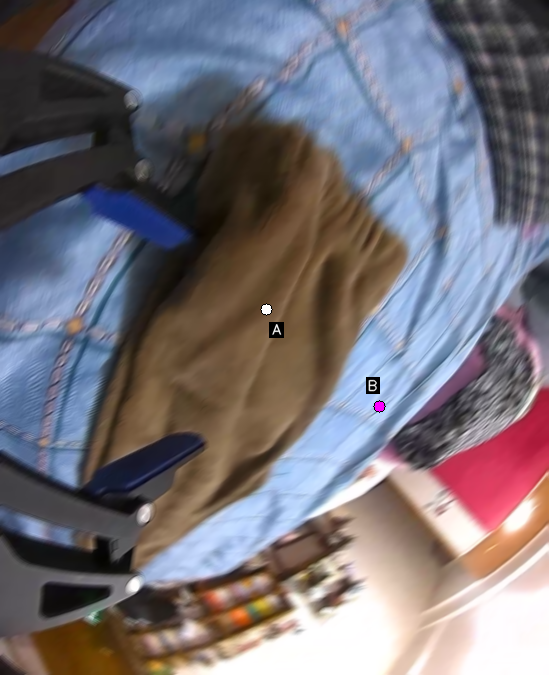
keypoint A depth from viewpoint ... 6 in
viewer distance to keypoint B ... 20 in
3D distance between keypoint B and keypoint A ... 17 in
